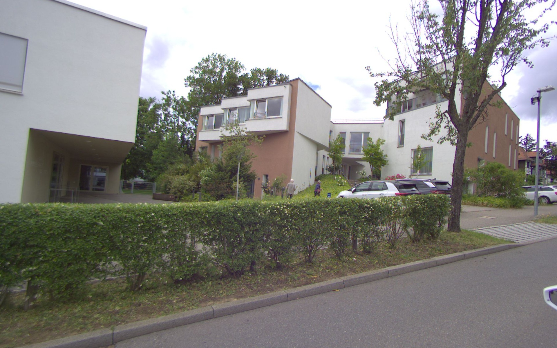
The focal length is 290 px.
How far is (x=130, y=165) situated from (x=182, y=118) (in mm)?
10943

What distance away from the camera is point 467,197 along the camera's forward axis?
18.8 meters

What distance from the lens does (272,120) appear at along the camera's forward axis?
23.0 metres

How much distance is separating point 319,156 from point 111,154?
67.0 feet

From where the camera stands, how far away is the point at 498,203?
18.1 meters

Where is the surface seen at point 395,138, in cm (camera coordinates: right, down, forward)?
(1139, -355, 2820)

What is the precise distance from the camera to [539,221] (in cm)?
1116

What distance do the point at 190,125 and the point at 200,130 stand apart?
60.4ft

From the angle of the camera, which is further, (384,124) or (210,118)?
(210,118)

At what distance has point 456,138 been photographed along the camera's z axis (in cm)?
757

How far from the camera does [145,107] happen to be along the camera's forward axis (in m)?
46.3

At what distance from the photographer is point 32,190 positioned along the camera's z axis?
11.7 meters

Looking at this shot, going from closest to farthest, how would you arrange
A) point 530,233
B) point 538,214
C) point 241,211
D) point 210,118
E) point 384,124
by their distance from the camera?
point 241,211, point 530,233, point 538,214, point 384,124, point 210,118

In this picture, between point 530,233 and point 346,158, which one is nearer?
point 530,233

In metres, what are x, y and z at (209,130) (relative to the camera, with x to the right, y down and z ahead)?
(-7.45, -4.66, 30.12)

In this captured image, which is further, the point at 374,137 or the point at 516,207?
the point at 374,137

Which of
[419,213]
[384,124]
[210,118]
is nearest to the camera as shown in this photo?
[419,213]

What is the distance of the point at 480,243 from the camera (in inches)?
262

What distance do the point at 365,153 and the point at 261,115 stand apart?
40.4 feet

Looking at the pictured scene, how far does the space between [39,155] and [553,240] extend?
18620 mm

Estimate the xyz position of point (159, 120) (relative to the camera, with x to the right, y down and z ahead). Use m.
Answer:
(-16.51, -7.24, 38.98)

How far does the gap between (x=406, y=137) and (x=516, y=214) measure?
14310 millimetres

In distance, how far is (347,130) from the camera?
3472cm
